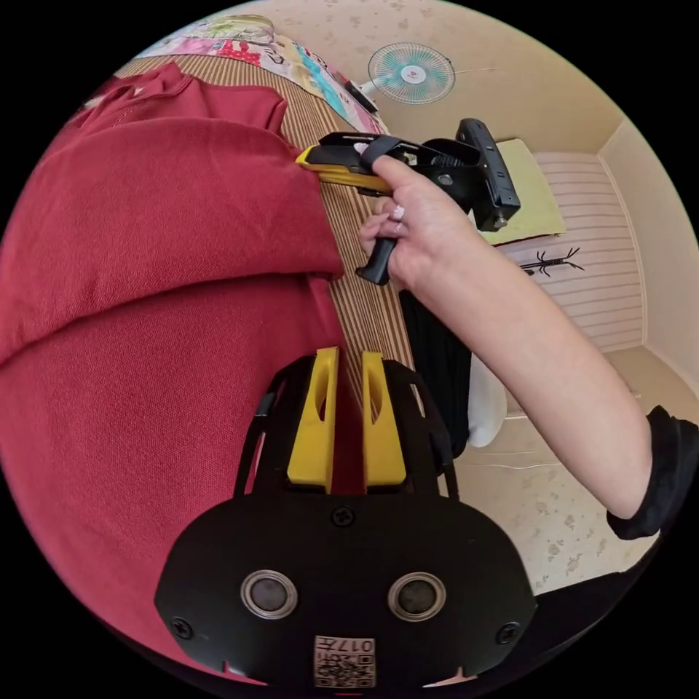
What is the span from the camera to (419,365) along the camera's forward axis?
0.35 m

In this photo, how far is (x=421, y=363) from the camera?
34.8 centimetres

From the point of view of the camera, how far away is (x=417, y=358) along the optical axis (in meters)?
0.35
